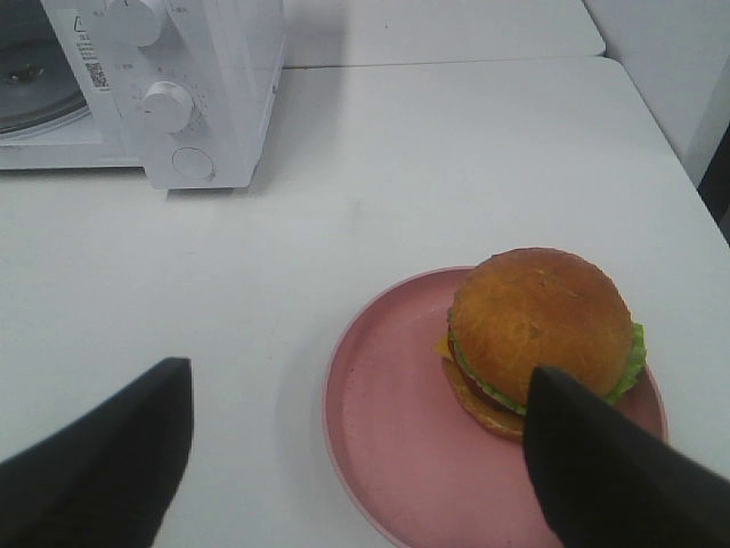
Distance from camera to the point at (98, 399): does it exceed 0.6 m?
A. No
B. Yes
A.

